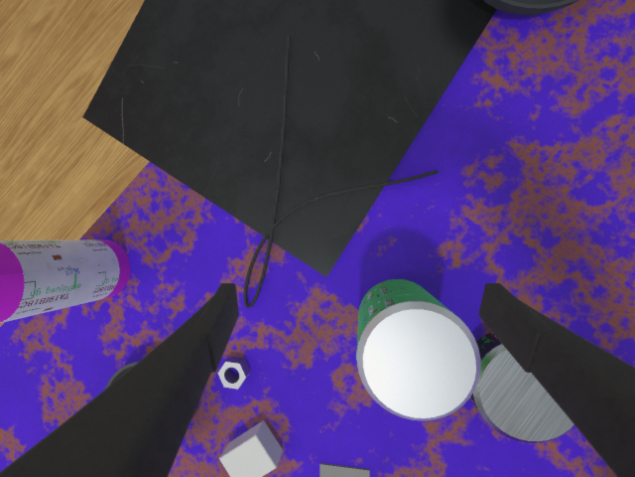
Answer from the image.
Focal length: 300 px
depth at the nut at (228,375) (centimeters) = 31.0
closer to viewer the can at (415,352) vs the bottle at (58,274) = can
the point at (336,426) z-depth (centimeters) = 30.0
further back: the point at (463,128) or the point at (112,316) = point at (112,316)
